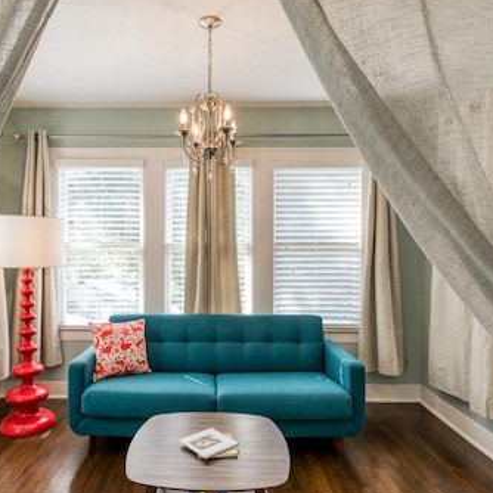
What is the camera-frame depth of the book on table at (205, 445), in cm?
193.2
